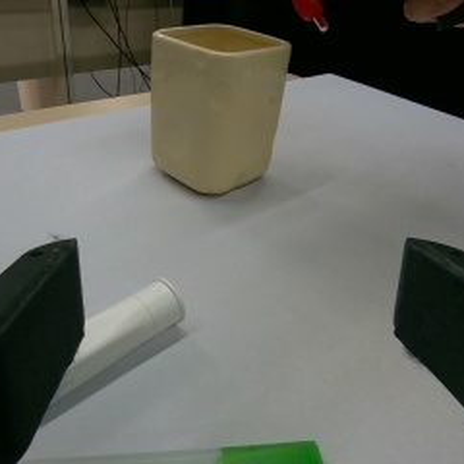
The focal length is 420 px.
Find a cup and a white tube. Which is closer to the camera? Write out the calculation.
Cup: at (219, 62), depth ≈ 26.9 cm
White tube: at (147, 312), depth ≈ 20.7 cm
Depths: 20.7 < 26.9
Answer: white tube
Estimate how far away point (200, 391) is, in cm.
19.7
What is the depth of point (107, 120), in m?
0.456
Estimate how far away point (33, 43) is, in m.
1.533
